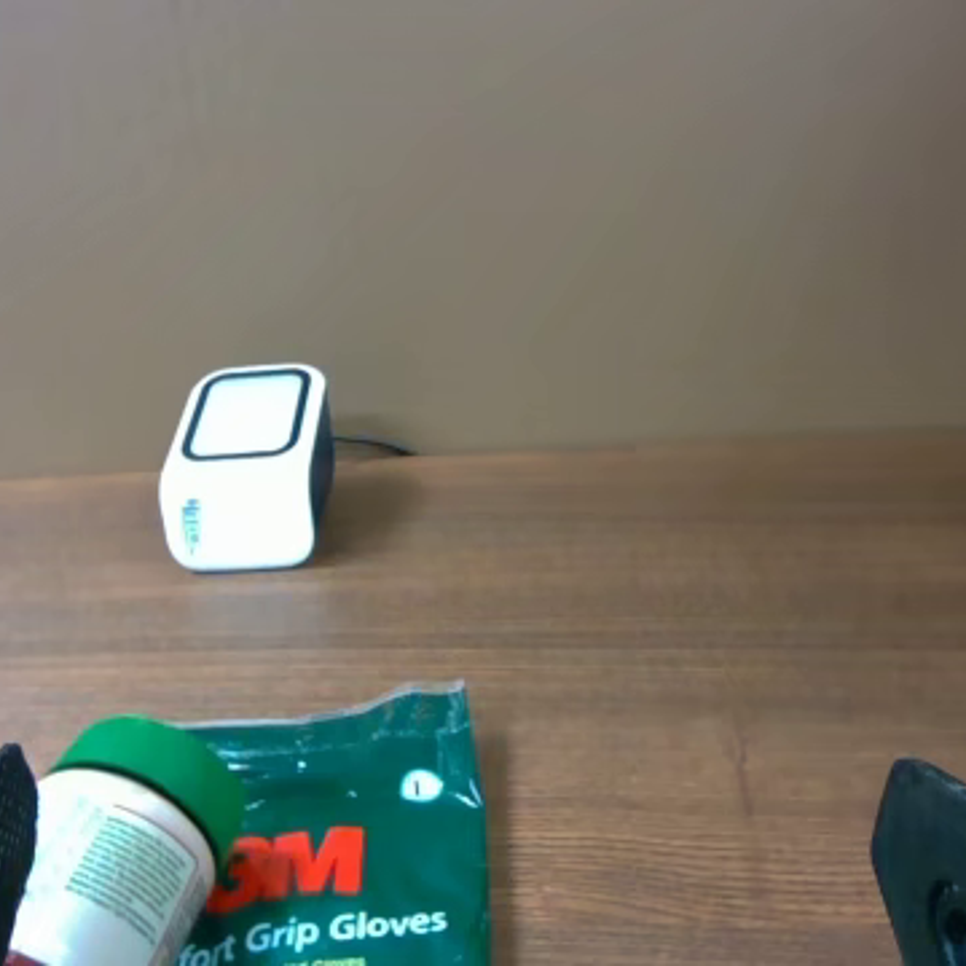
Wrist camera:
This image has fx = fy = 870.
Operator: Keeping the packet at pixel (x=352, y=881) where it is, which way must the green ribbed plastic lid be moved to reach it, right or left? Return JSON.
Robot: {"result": "right"}
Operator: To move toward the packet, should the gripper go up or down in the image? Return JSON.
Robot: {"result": "down"}
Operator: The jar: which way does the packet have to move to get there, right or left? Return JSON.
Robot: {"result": "left"}
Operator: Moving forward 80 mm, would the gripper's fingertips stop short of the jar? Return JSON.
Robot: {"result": true}
